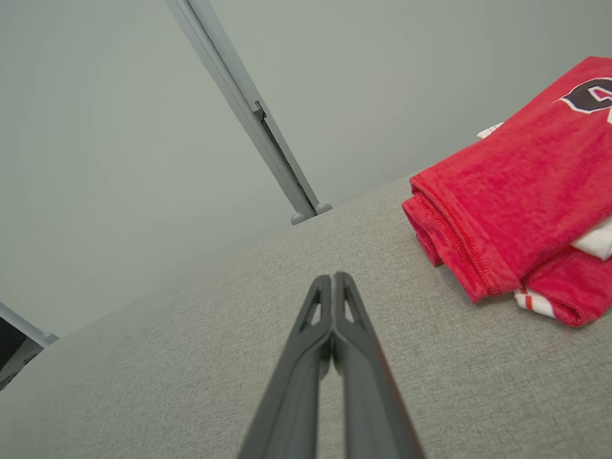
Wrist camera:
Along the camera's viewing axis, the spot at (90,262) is 89 centimetres out.
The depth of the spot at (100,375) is 38 centimetres.
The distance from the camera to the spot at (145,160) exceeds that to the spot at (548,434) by 63 centimetres.
